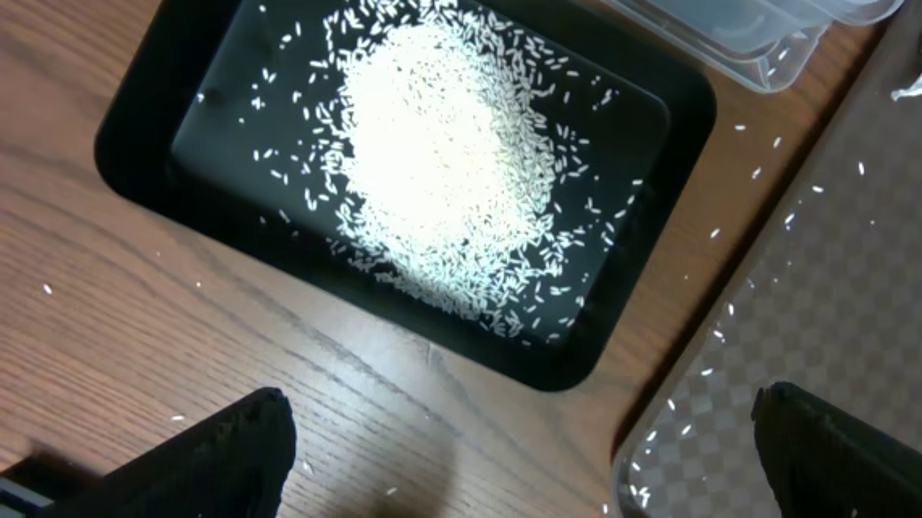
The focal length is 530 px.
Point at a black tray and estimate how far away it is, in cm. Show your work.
Pixel: (178, 165)
Edges: (161, 5), (656, 236)
Size in the image = √((656 - 161)² + (236 - 5)²) = 546 px
Real size ≈ 27.9 cm
Distance from the camera = focal length × real size / size in the image = 530 × 27.9 / 546 = 27.1 cm
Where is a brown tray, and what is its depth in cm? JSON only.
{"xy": [848, 325], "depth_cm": 32.0}
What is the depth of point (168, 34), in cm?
25.9
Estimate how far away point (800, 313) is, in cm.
31.8
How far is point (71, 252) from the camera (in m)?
0.289
